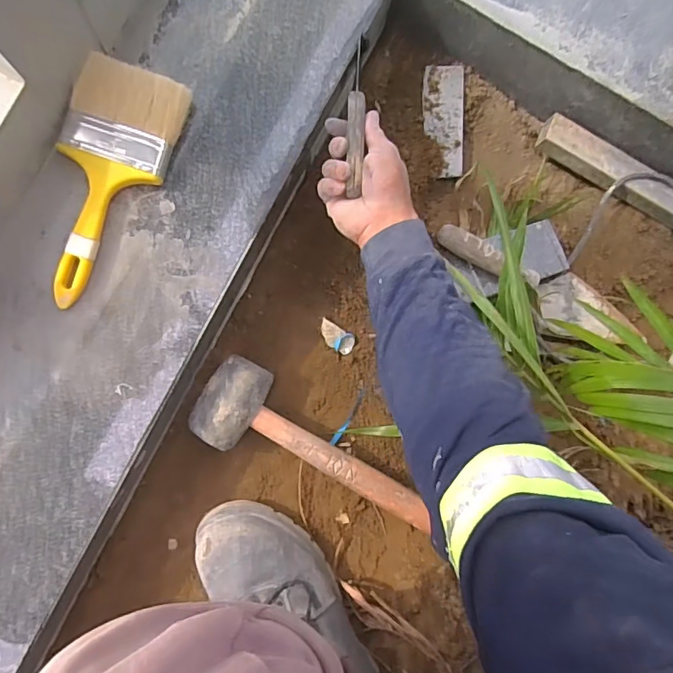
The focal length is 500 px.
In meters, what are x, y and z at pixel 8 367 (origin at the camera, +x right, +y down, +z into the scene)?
(-0.304, 0.029, 0.463)

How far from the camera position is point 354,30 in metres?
0.522

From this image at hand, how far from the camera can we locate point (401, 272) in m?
0.440

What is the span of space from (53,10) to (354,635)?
641mm

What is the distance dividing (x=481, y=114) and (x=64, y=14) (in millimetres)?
467

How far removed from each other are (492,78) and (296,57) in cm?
26.8

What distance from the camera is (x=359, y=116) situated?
0.496m

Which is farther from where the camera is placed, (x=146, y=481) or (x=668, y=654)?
(x=146, y=481)

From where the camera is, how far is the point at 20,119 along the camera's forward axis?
1.372 feet

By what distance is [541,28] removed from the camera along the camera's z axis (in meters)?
0.552

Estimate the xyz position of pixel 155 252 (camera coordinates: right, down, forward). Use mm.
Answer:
(-176, -82, 486)

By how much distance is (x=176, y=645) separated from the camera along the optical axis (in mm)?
191

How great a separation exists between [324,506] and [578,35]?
601 millimetres

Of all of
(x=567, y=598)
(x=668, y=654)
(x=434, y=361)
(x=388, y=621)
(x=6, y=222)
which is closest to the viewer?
(x=668, y=654)

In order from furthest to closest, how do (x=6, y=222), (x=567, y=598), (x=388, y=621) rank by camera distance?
1. (x=388, y=621)
2. (x=6, y=222)
3. (x=567, y=598)

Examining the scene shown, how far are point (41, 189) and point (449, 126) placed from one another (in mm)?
461

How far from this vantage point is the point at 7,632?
1.510ft

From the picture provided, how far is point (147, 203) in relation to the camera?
488 mm

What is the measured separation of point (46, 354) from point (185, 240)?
0.550ft

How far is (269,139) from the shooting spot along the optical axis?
504 millimetres

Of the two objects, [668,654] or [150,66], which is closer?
[668,654]

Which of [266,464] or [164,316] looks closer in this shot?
[164,316]

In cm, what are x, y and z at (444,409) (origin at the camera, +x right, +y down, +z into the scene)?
(8.0, 5.5, 37.3)
